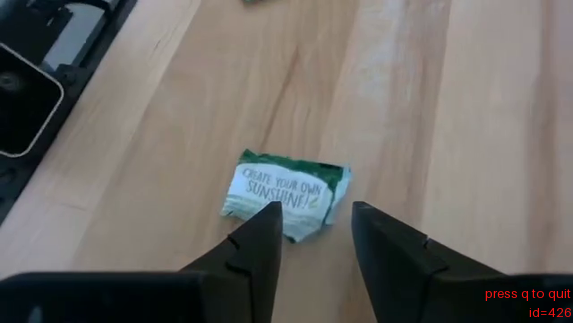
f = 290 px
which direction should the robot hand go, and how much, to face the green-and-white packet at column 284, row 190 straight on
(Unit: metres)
Left: 0.012 metres, then up: 0.000 metres

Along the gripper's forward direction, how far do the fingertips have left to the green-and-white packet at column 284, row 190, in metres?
0.018 metres

